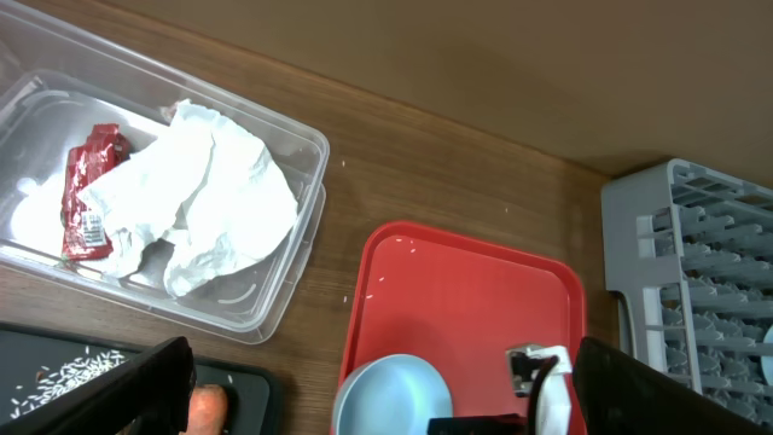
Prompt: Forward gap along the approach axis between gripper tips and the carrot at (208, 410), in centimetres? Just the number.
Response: 15.2

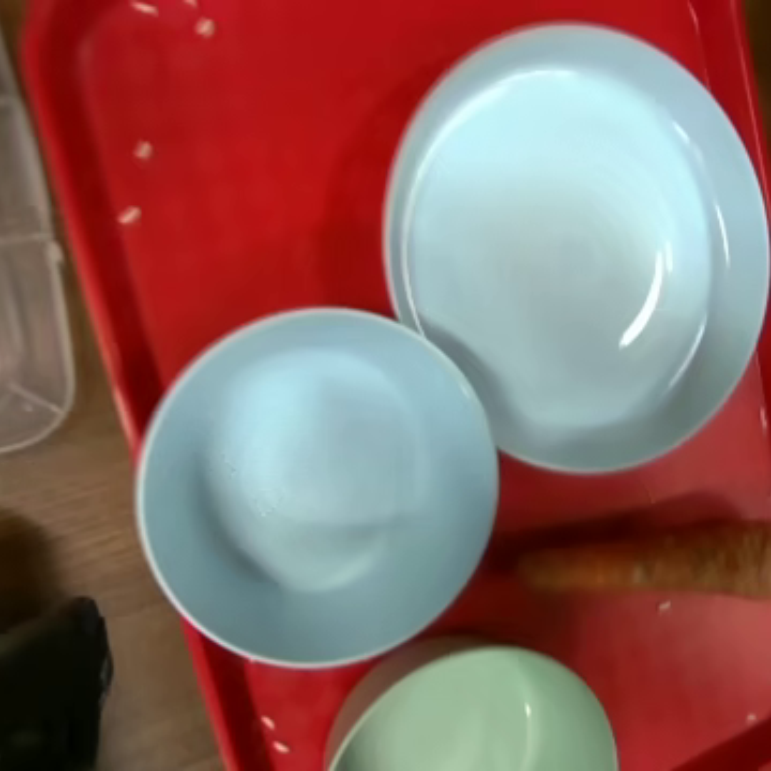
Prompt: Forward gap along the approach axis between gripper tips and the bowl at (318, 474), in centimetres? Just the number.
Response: 15.9

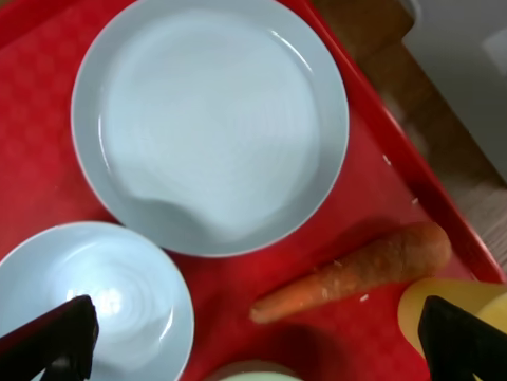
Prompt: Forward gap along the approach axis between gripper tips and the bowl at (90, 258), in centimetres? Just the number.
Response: 11.8

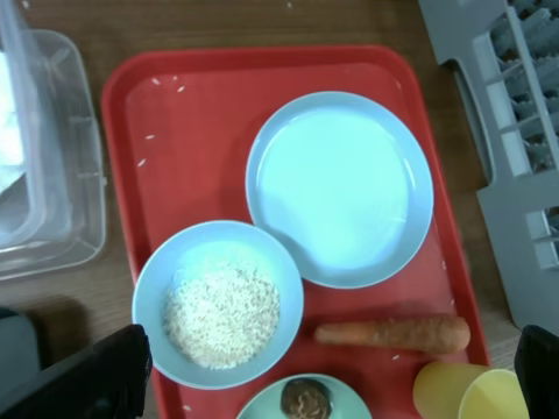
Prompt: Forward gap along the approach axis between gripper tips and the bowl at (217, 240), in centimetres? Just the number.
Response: 18.9

